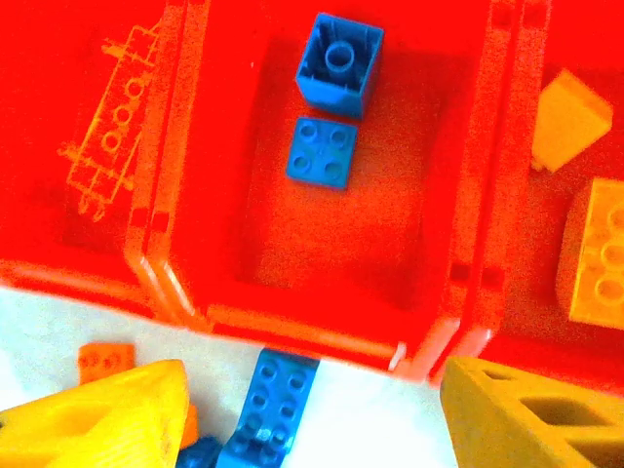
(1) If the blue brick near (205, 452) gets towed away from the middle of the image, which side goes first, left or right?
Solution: Left.
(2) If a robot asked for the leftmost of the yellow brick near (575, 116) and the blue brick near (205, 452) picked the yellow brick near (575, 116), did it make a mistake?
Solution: Yes.
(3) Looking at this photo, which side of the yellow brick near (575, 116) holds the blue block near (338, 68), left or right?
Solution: Left.
